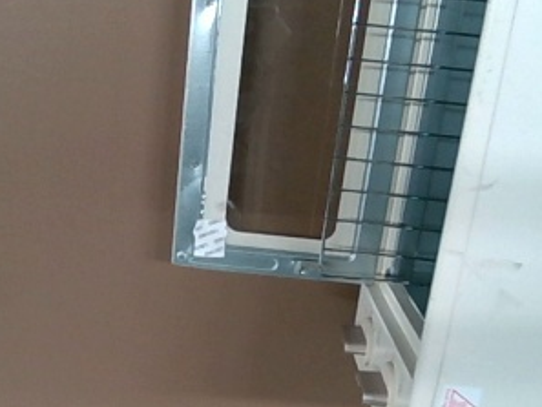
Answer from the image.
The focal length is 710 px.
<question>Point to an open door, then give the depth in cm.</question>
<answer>[208, 72], 52.5 centimetres</answer>
